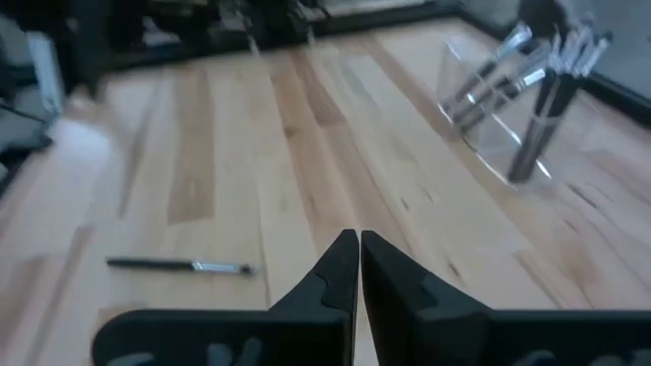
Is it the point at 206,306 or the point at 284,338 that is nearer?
the point at 284,338

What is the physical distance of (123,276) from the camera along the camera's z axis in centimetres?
27.7

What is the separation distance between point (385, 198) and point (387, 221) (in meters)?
0.03

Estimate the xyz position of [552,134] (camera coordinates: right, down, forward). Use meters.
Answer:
(0.207, -0.047, 0.298)

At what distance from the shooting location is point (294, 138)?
403 mm

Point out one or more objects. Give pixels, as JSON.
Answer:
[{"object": "small clear holder", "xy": [509, 153]}]

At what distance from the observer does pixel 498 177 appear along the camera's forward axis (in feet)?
1.09

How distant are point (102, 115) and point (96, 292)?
312 millimetres

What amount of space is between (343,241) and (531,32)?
36.8 cm

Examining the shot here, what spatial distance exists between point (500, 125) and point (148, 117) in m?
0.45

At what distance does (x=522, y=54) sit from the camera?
1.129ft

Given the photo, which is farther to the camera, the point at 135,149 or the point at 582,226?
the point at 135,149

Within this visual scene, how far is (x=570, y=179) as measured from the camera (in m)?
0.32

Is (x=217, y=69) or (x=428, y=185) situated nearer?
(x=428, y=185)

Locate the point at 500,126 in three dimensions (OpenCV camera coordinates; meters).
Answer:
(0.180, -0.062, 0.338)

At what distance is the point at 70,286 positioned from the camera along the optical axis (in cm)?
27.3

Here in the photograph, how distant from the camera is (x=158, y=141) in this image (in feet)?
1.37

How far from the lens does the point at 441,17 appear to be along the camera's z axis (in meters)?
0.66
